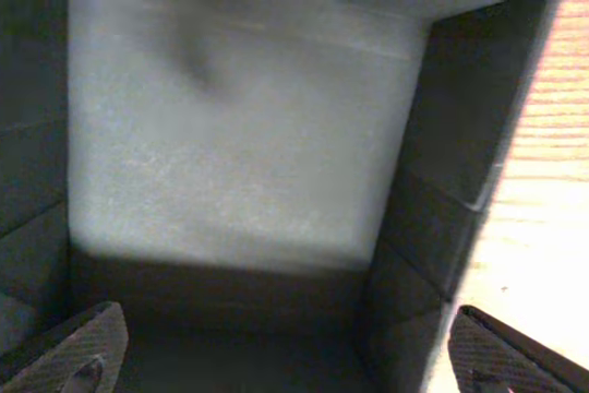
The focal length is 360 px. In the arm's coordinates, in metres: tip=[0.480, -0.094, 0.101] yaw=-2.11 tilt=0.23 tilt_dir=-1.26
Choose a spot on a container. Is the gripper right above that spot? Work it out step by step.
Container: pixel (240, 164)
Spot straight below the gripper: (253, 203)
Offset right in the picture ~ -0.006 m
Offset up in the picture ~ 0.022 m
Picture right, in the arm's axes = (cos(yaw), sin(yaw)) = (cos(-2.11), sin(-2.11)) = (-0.513, -0.858)
Picture up, in the arm's axes = (-sin(yaw), cos(yaw)) = (0.858, -0.513)
Move = offset right * picture right + offset up * picture up = -0.006 * (-0.513, -0.858) + 0.022 * (0.858, -0.513) = (0.022, -0.006) m
Goal = tip + move = (0.480, -0.094) + (0.022, -0.006) = (0.502, -0.100) m
Length of the move = sqrt(0.022**2 + (-0.006)**2) = 0.023 m
Lined up (within 0.02 m)? 0.023 >= 0.02, so no
